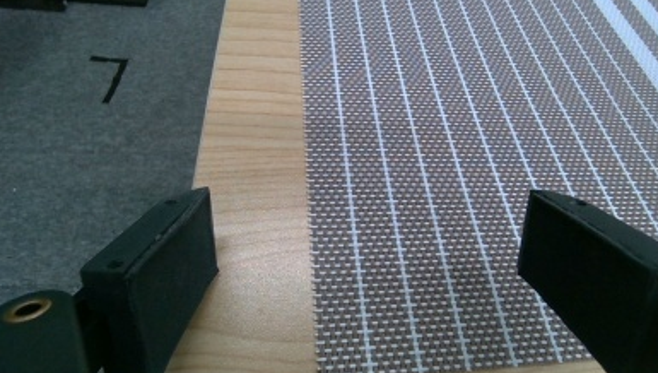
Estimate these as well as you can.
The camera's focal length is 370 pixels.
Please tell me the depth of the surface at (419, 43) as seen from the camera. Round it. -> 16 cm.
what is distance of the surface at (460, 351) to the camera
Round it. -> 10 cm.
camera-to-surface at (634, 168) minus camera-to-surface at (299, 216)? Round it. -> 2 cm.
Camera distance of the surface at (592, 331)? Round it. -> 7 cm.
